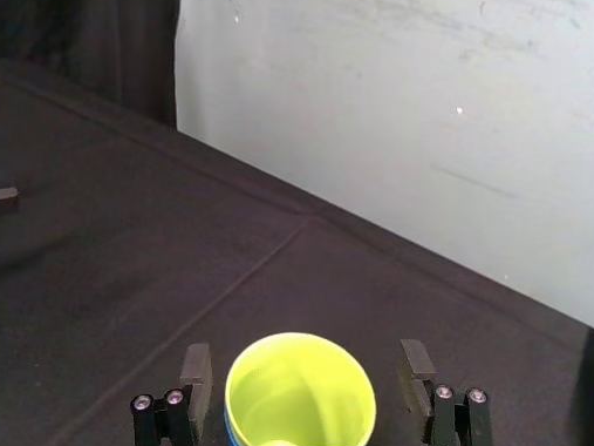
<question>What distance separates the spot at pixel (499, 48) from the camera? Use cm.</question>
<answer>56.6 centimeters.</answer>
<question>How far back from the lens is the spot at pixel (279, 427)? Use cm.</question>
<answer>24.1 centimeters.</answer>
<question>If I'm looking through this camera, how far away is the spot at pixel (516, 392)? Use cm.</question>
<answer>32.5 centimeters.</answer>
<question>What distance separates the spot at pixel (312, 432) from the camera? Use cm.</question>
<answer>23.6 centimeters.</answer>
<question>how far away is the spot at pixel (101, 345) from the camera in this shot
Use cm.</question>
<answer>30.8 centimeters.</answer>
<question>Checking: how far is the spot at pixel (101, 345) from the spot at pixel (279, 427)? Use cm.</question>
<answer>14.3 centimeters.</answer>
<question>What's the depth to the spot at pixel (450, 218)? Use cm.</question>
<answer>70.2 centimeters.</answer>
